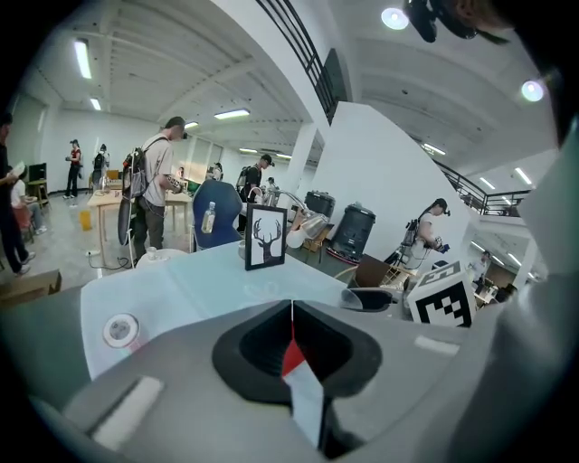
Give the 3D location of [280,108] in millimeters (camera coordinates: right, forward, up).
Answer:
(-223, 2260, 2584)

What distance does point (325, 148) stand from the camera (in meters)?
2.787

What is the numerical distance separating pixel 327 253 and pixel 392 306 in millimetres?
2395

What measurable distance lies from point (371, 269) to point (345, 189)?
9.056 ft

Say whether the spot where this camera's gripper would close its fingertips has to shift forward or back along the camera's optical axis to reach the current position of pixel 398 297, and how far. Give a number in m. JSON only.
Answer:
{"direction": "forward", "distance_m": 0.054}

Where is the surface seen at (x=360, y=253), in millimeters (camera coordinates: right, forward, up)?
(1271, 2320, -378)

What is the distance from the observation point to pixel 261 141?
4.163 metres

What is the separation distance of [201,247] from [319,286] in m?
0.791

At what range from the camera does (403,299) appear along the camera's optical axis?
144mm

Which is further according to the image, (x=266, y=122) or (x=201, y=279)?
(x=266, y=122)

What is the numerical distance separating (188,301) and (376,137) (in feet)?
11.926

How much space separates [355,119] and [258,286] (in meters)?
3.694

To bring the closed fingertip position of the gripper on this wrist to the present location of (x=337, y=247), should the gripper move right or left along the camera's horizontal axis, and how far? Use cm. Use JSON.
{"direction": "right", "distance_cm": 86.4}

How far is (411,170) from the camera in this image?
2168mm

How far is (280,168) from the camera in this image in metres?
4.572

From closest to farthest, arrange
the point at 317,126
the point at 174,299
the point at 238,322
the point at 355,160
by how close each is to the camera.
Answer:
the point at 238,322 < the point at 174,299 < the point at 317,126 < the point at 355,160

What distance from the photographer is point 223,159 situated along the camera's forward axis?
4.486 m

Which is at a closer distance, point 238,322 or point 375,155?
point 238,322

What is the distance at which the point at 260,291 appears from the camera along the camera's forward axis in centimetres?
32.8

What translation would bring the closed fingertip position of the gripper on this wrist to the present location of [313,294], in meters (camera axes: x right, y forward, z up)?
(0.058, 0.264, -0.125)

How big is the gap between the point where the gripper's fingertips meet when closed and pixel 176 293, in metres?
0.286

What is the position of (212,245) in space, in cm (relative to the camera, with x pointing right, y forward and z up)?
(-54.4, 87.0, -8.7)

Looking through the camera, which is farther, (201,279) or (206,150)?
(206,150)

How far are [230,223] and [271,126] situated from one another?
3.203 metres

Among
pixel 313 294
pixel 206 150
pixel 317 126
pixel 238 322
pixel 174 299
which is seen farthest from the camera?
pixel 206 150

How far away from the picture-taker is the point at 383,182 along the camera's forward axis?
7.940 ft

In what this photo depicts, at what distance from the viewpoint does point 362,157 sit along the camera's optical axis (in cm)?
248.4
